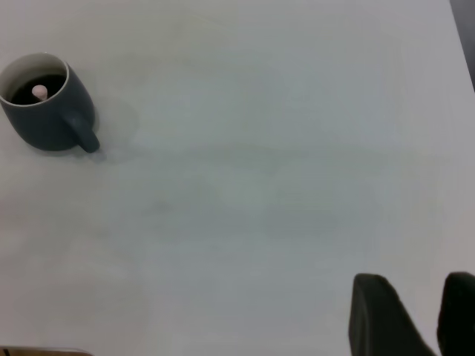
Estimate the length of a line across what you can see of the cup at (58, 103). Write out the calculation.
Physical size ~ 9.1 cm
Edges: (14, 127), (86, 89)
Size in the image = sqrt((86 - 14)**2 + (127 - 89)**2) = 81 px
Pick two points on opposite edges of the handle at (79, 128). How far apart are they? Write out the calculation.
Physical size ~ 5.5 cm
Edges: (70, 111), (93, 151)
Size in the image = sqrt((93 - 70)**2 + (151 - 111)**2) = 46 px
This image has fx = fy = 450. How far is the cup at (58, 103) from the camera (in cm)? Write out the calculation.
Distance from the camera = focal length * physical size / size in the image = 450 * 9.1 / 81 = 50.6 cm
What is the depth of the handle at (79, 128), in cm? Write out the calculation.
Distance from the camera = focal length * physical size / size in the image = 450 * 5.5 / 46 = 53.8 cm
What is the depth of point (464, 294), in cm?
11.6
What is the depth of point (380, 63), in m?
0.63
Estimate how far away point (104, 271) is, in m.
0.48
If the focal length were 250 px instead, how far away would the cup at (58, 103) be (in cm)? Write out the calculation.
Distance from the camera = focal length * physical size / size in the image = 250 * 9.1 / 81 = 28.1 cm
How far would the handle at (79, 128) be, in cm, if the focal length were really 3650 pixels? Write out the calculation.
Distance from the camera = focal length * physical size / size in the image = 3650 * 5.5 / 46 = 436.4 cm
